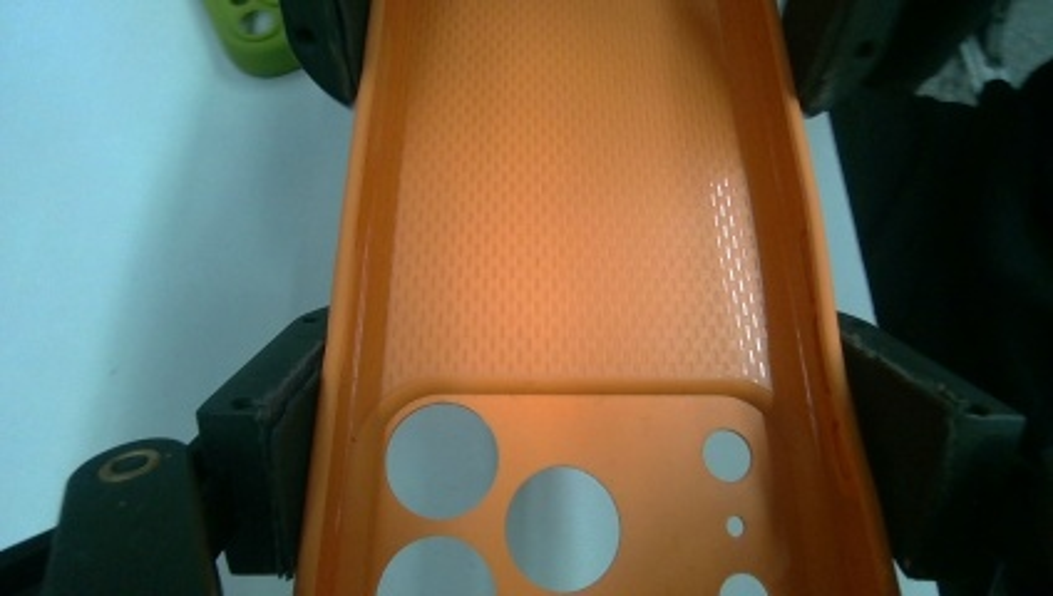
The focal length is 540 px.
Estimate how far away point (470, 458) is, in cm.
17.1
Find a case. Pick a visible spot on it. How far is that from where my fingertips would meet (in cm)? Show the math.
Where the fingertips would meet: at (572, 334), depth ~ 11.4 cm
Case: at (560, 249), depth ~ 8.6 cm
Forward = object depth - fingertip depth = 8.6 - 11.4 = -2.8 cm
Right of the fingertips ~ -0.4 cm
Down from the fingertips ~ -1.5 cm
Distance = sqrt(forward**2 + right**2 + down**2) = sqrt((-2.8)**2 + (-0.4)**2 + (-1.5)**2) = 3.2 cm
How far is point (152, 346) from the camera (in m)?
0.173
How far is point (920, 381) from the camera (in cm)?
6.2
